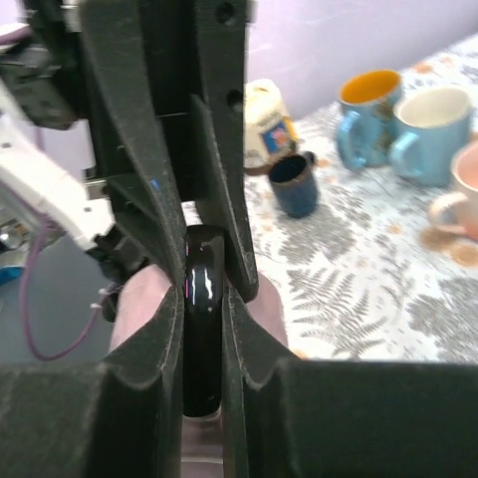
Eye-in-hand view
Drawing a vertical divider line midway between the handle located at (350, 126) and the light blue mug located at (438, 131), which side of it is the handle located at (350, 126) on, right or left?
Left
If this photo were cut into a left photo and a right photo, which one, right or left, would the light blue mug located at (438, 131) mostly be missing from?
Left
